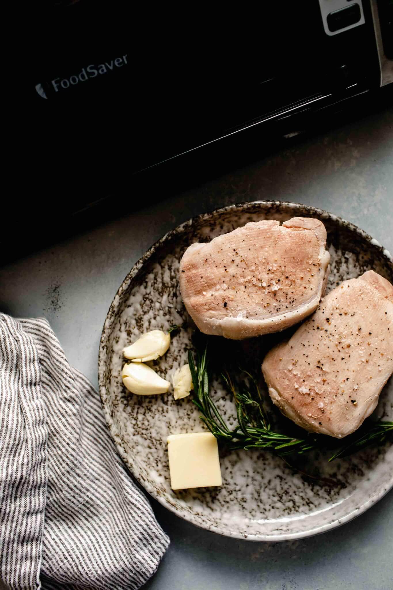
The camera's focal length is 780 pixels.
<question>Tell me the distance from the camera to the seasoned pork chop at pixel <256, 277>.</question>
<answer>52.8 cm.</answer>
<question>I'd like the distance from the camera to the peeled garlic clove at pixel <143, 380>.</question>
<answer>55.8 cm.</answer>
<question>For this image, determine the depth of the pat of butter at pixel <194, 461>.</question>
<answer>55.5 cm.</answer>
